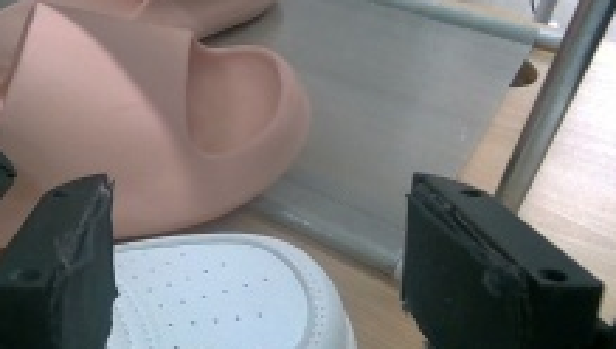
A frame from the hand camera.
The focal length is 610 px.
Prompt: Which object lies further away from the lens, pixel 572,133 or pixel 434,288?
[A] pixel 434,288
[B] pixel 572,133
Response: B

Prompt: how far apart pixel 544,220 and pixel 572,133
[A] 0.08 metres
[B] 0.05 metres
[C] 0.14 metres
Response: A

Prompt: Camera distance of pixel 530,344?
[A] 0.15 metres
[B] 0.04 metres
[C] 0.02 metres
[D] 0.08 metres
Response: D

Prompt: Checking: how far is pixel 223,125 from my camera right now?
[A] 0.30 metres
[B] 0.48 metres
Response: A

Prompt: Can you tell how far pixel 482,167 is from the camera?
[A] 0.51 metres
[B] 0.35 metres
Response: B

